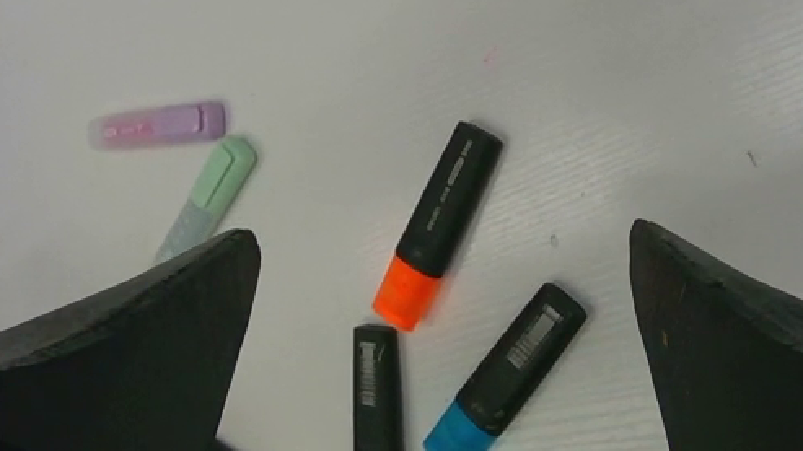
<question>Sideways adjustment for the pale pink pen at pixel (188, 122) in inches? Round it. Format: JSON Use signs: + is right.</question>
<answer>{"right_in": -6}</answer>
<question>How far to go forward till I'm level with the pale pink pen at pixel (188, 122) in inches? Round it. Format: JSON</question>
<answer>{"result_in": 7}</answer>
